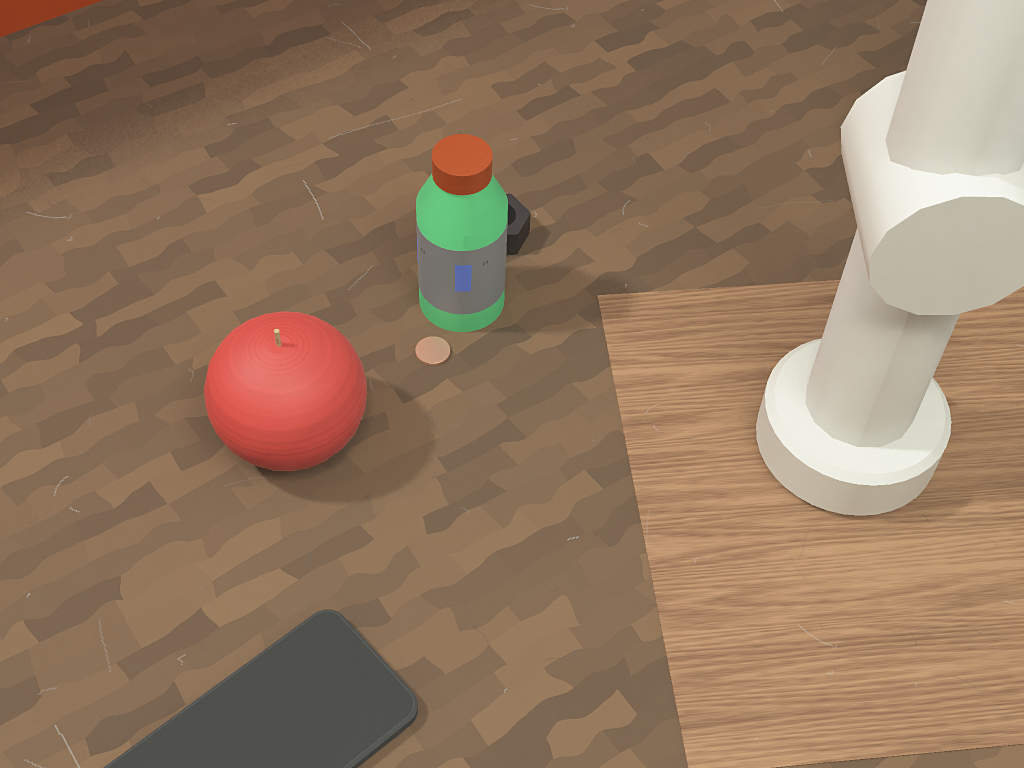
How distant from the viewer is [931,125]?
20.81 inches

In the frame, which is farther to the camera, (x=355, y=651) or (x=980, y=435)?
(x=980, y=435)

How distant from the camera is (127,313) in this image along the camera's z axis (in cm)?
76.5

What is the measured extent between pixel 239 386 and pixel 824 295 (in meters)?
0.333

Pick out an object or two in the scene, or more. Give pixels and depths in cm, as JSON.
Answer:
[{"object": "coin", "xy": [432, 350], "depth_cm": 75.3}]

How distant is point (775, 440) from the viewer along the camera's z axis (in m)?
0.692

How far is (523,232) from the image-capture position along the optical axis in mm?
797

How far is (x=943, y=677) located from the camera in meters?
0.646

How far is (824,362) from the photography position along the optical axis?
2.177 ft

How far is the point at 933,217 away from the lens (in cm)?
53.9

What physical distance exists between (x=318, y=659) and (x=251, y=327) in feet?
0.527

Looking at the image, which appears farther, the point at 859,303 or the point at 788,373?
the point at 788,373

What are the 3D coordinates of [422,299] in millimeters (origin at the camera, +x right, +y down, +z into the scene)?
(-49, -46, 763)

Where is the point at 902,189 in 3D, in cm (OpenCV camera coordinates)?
(15.2, -7.6, 54.8)

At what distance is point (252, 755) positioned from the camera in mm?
606

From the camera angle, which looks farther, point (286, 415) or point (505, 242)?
point (505, 242)

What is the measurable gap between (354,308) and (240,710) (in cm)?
24.3

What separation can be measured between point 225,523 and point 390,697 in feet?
0.418
